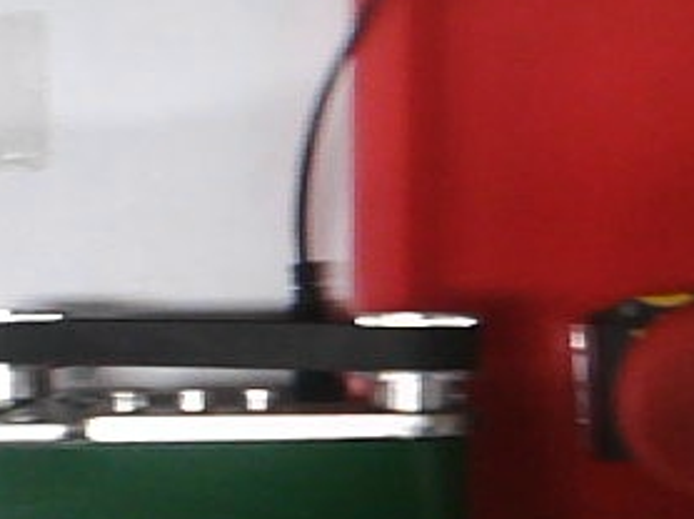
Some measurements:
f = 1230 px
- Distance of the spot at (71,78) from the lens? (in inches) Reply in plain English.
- The spot at (71,78) is at a depth of 12.7 inches.
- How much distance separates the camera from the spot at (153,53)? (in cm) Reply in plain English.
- The estimated depth of the spot at (153,53) from the camera is 32.4 centimeters.
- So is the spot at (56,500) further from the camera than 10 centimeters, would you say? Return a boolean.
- True
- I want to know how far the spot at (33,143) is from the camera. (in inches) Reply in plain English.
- The spot at (33,143) appears at a camera distance of 12.7 inches.
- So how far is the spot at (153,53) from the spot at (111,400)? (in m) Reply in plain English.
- distance from the spot at (153,53) to the spot at (111,400) is roughly 0.105 meters
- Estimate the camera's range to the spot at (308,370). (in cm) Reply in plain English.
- Relative to the camera, the spot at (308,370) sits at a depth of 25.4 centimeters.
